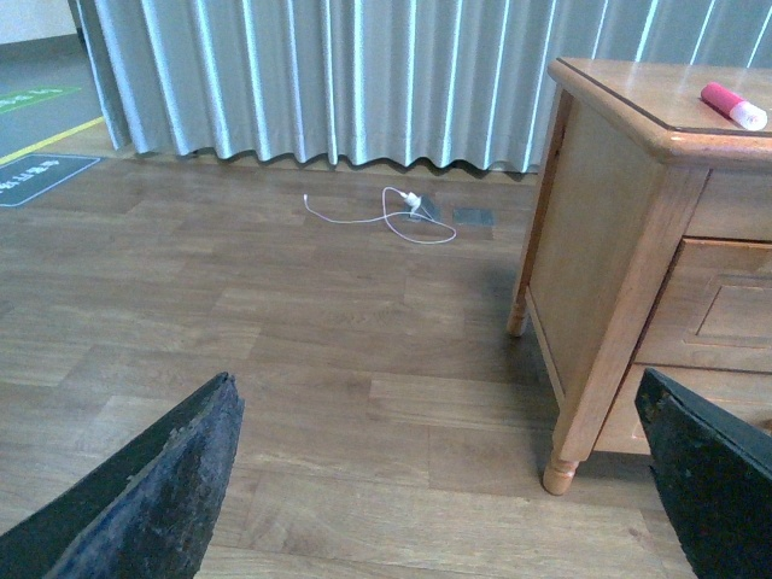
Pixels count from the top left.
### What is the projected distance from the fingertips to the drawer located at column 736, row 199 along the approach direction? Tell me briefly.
318 millimeters more.

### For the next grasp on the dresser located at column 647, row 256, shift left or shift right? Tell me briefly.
Right, as far as I can tell.

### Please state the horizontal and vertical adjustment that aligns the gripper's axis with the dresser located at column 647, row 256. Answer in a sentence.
It's 235 millimeters to the right and 120 millimeters down in the gripper's frame.

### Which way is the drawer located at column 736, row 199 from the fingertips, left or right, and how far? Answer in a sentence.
My estimate is 293 millimeters to the right.

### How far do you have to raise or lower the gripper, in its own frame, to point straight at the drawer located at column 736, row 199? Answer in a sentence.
The TCP, moving up or down in the gripper's frame to center on the drawer located at column 736, row 199, needs to go 63 millimeters down.

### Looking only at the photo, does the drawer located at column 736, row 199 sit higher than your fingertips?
Yes.

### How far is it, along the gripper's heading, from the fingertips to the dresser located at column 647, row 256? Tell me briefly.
326 millimeters from the fingertips.

